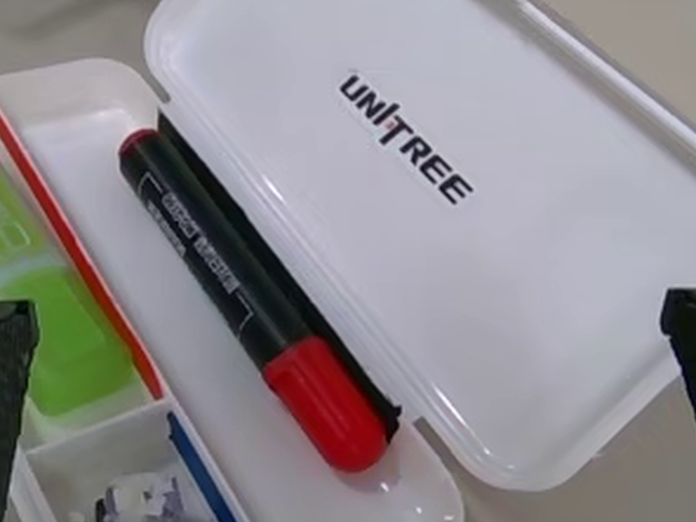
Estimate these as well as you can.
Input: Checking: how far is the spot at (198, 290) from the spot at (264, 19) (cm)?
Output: 9.5cm
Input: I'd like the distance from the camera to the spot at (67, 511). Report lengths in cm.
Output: 20.6cm
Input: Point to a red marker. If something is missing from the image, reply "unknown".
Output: (245, 292)
